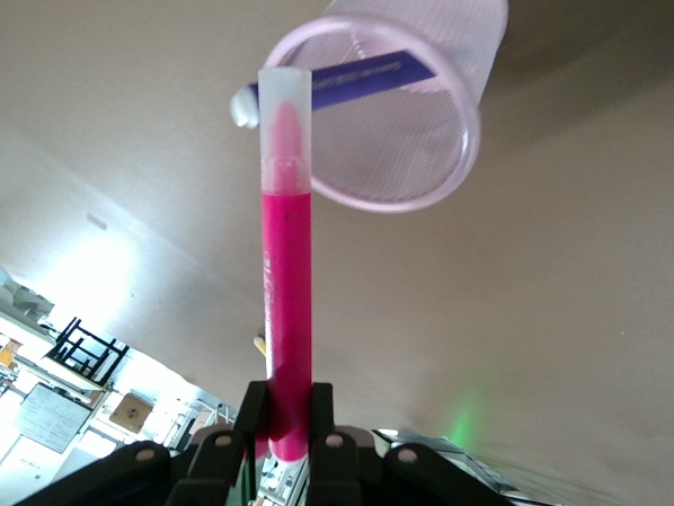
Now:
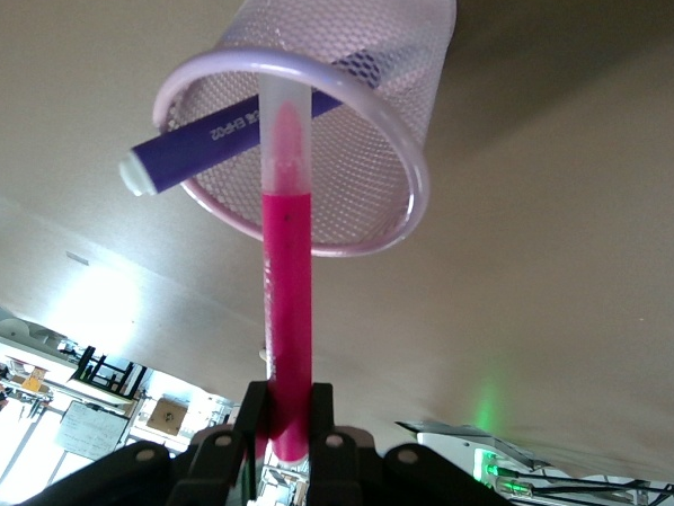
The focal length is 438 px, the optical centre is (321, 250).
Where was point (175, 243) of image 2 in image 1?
[200, 215]
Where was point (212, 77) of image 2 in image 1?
[318, 40]
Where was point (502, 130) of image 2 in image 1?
[526, 135]
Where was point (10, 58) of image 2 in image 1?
[98, 17]
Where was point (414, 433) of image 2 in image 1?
[387, 444]
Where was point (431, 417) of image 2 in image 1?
[408, 426]
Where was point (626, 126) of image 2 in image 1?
[631, 144]
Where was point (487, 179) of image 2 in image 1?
[506, 180]
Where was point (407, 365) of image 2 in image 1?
[396, 366]
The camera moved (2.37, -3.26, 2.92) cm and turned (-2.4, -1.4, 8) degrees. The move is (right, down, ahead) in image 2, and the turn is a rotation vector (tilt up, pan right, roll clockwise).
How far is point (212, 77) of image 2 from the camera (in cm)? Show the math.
Match in image 1: (318, 40)
Lens distortion: small
Without the rotation = (318, 40) rotated by (2.4, 1.4, -8) degrees = (298, 19)
Shift in x = 298 - 212 = 86 px
Pixels from centre = 298 - 321 = -23 px
Depth = (focal length * move right - pixels from centre * move ahead) / shift = (438 * 2.37 - (-23) * 2.92) / 86 = (1038.06 - (-67.16)) / 86 = 1105.22 / 86 = 12.9 cm
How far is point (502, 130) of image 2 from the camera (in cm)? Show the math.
Match in image 1: (526, 135)
Lens distortion: small
Without the rotation = (526, 135) rotated by (2.4, 1.4, -8) degrees = (522, 85)
Shift in y = 85 - 130 = -45 px
Pixels from centre = 85 - 250 = -165 px
Depth = (focal length * move down - pixels from centre * move ahead) / shift = (438 * (-3.26) - (-165) * 2.92) / (-45) = (-1427.88 - (-481.8)) / (-45) = -946.08 / (-45) = 21.0 cm
